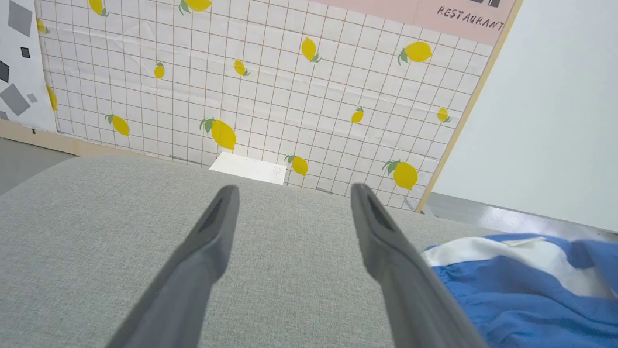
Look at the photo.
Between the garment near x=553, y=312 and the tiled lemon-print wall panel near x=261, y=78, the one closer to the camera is the garment.
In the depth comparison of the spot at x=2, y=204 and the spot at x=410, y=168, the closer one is the spot at x=2, y=204.
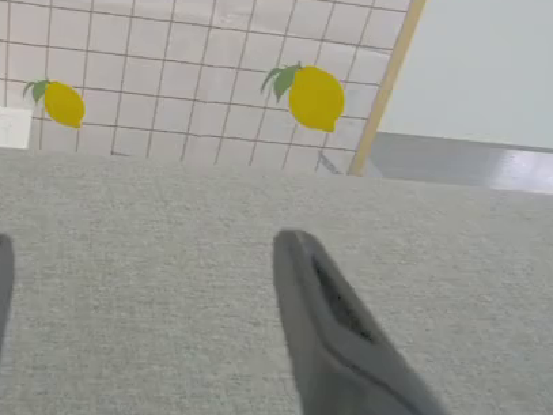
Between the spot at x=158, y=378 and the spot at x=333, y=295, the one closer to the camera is the spot at x=333, y=295.
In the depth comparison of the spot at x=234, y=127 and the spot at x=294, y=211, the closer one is the spot at x=294, y=211.
